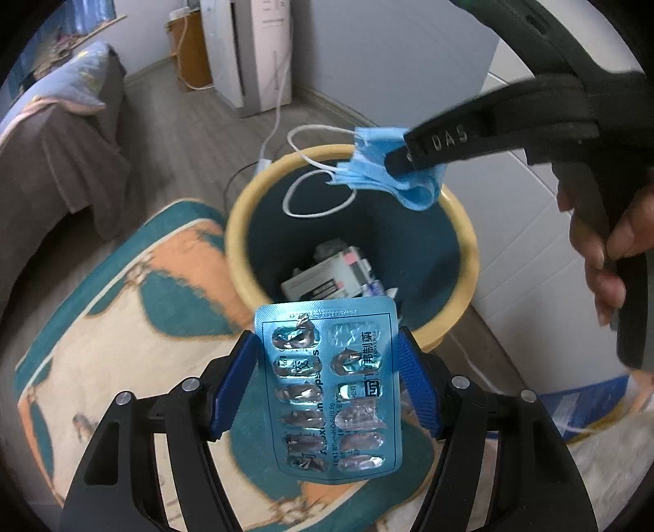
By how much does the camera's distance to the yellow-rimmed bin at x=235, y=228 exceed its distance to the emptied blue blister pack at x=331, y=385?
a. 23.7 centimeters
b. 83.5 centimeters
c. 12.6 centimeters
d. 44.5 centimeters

c

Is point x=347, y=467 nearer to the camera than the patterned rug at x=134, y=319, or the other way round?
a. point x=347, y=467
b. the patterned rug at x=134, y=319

a

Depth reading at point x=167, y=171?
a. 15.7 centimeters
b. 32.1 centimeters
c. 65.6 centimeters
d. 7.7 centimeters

c

